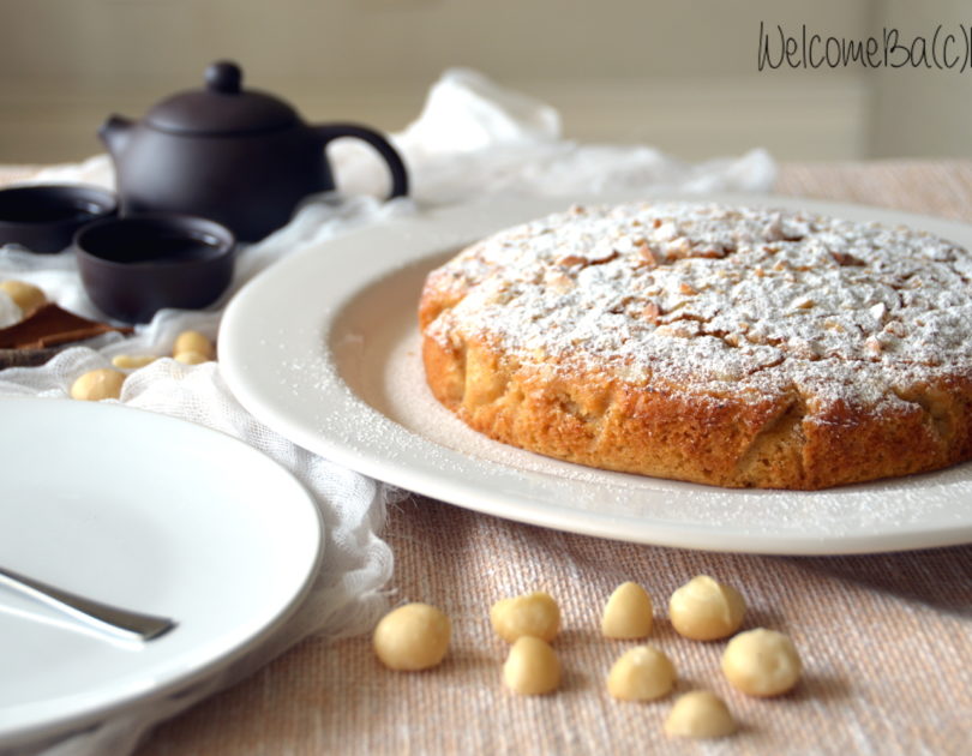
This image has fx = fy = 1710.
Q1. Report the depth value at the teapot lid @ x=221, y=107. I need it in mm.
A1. roughly 750 millimeters

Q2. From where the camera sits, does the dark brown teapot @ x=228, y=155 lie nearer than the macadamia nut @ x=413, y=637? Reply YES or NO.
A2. NO

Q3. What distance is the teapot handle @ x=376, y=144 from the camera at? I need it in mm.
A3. roughly 760 millimeters

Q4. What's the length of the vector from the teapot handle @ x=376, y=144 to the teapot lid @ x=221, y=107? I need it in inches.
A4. roughly 2.7 inches

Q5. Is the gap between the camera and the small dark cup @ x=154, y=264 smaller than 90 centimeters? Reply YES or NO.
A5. YES

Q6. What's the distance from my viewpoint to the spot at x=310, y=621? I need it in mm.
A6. roughly 502 millimeters

